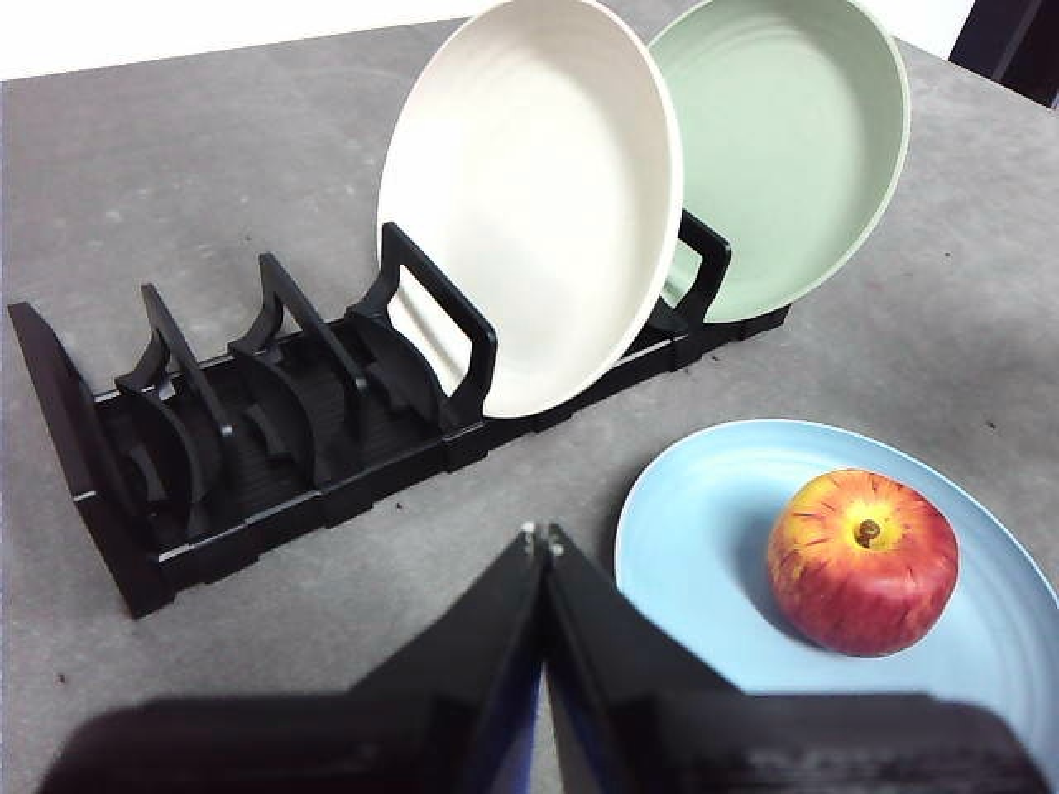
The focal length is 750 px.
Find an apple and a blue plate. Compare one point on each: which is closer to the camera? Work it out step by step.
Apple: at (862, 553), depth: about 29.3 cm
Blue plate: at (704, 505), depth: about 37.1 cm
Depths: 29.3 < 37.1
Closer: apple
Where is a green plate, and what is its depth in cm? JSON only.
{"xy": [788, 90], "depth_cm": 44.0}
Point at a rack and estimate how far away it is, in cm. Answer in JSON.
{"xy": [201, 463], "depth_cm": 33.6}
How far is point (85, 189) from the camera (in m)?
0.51
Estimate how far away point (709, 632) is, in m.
0.32
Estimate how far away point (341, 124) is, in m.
0.61
